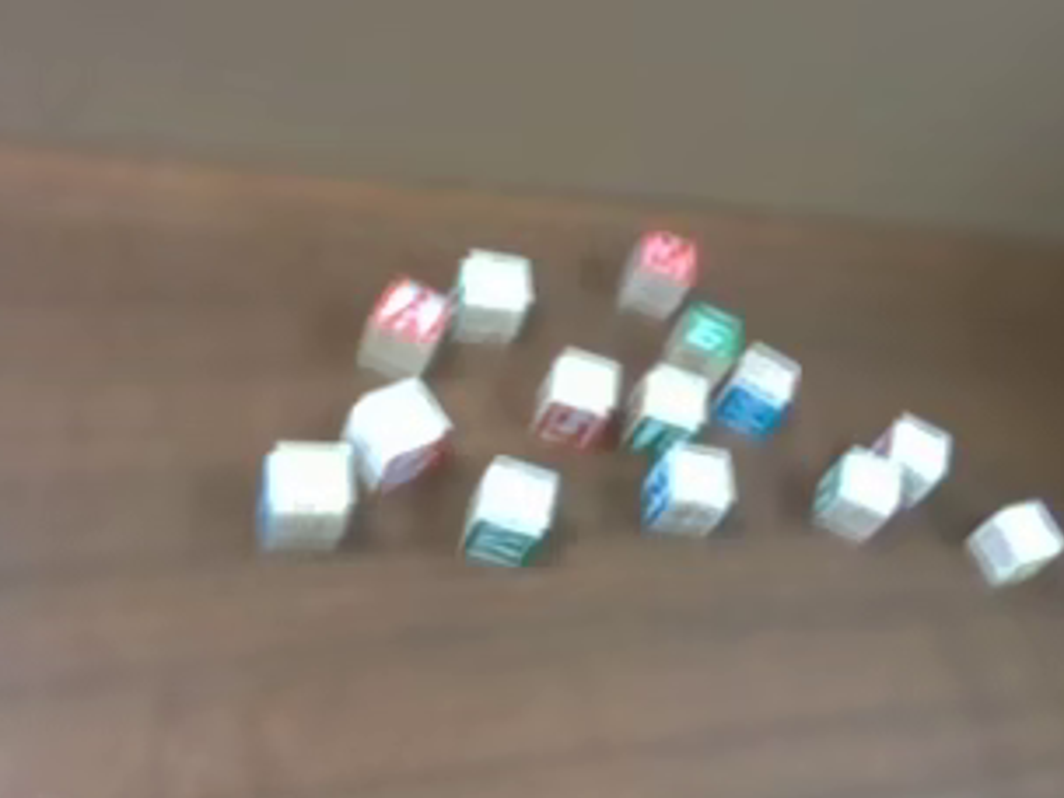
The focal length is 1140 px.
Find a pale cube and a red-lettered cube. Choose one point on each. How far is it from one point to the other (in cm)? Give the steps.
Pale cube: pixel (1020, 540), depth ≈ 59.4 cm
Red-lettered cube: pixel (404, 330), depth ≈ 51.6 cm
Offset in the image plane ≈ 32.2 cm
Depth offset = 59.4 - 51.6 = 7.8 cm
Straight-line distance = √(offset in the image plane² + depth offset²) = √(32.2² + 7.8²) = 33.1 cm
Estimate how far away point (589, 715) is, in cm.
47.2
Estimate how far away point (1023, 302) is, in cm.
76.7
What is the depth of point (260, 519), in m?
0.467
